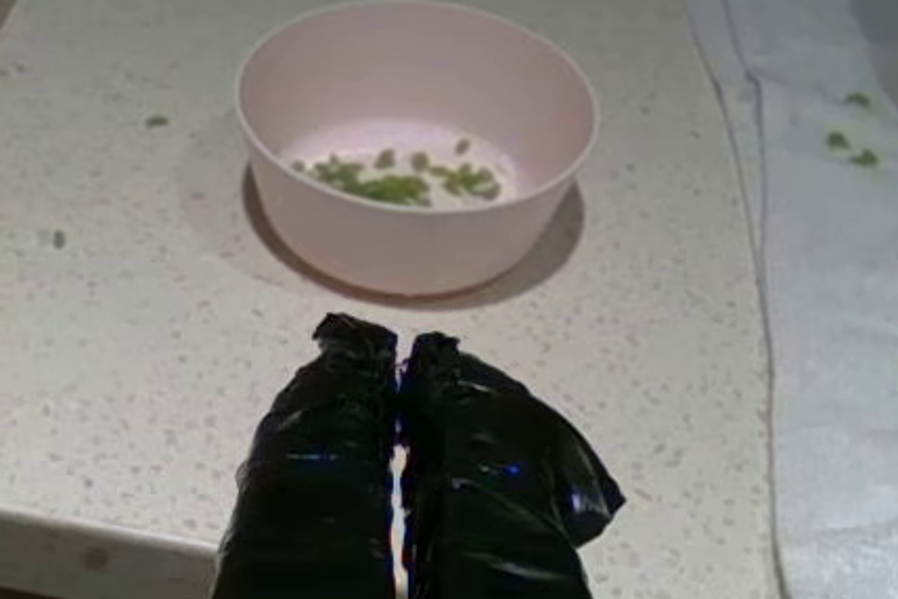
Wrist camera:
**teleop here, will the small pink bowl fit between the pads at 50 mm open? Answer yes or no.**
No

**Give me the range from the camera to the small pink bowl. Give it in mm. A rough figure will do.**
496 mm

